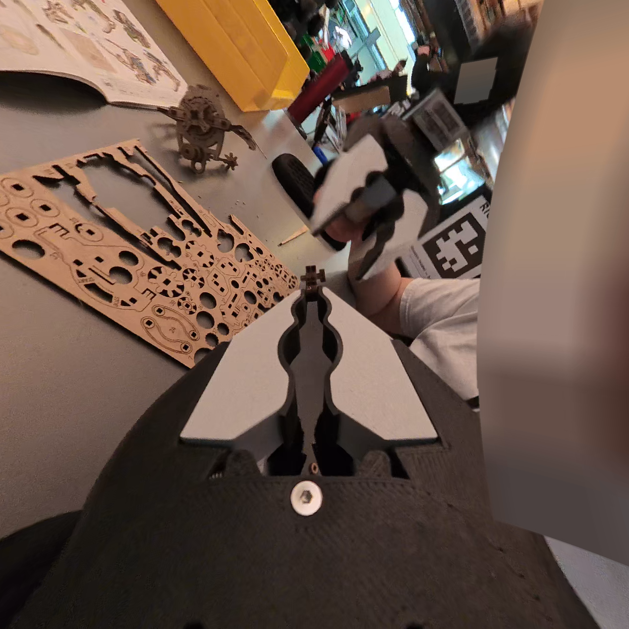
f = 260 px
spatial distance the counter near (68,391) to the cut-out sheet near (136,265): 77 mm
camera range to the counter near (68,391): 111 mm
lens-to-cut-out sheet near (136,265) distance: 157 mm
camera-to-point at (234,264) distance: 228 mm
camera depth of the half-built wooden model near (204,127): 227 mm
